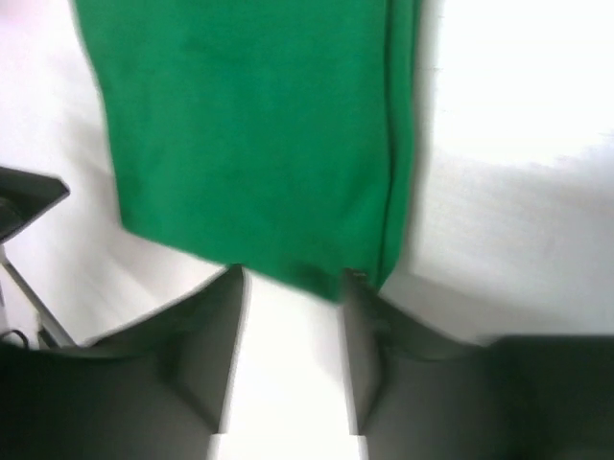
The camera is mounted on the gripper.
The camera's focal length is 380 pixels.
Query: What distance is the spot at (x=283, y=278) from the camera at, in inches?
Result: around 7.7 in
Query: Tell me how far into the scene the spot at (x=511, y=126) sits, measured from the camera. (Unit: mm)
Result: around 125 mm
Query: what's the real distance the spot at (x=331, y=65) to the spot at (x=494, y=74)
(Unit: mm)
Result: around 63 mm
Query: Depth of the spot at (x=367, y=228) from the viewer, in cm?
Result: around 16.1 cm
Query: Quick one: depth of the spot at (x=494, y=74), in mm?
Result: around 125 mm
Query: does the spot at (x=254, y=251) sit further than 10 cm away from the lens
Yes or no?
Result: yes
